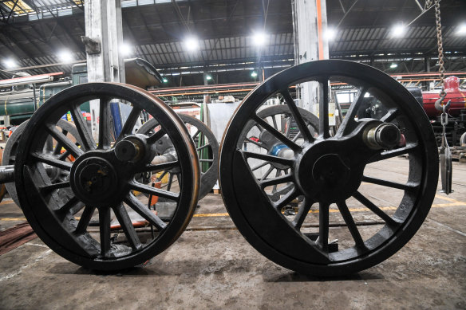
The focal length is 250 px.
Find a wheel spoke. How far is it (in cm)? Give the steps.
Position in the image: (324, 111)
Edges: (323, 138), (325, 78)
Size in pixels = √((325 − 323)² + (138 − 78)²) = 60 px
Physical size ≈ 42.5 cm
Depth = focal length × physical size / size in pixels = 250 × 42.5 / 60 = 177.1 cm
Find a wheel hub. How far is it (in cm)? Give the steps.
Position in the image: (328, 173)
Edges: (298, 158), (358, 186)
Size in pixels = √((358 − 298)² + (186 − 158)²) = 66 px
Physical size ≈ 45.0 cm
Depth = focal length × physical size / size in pixels = 250 × 45.0 / 66 = 170.5 cm
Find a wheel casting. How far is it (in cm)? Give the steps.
Position in the image: (329, 172)
Edges: (231, 215), (432, 129)
Size in pixels = √((432 − 231)² + (215 − 129)²) = 219 px
Physical size ≈ 148.9 cm
Depth = focal length × physical size / size in pixels = 250 × 148.9 / 219 = 170.0 cm
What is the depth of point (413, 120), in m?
1.708
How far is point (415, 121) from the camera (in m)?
1.702
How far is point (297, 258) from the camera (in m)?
1.681
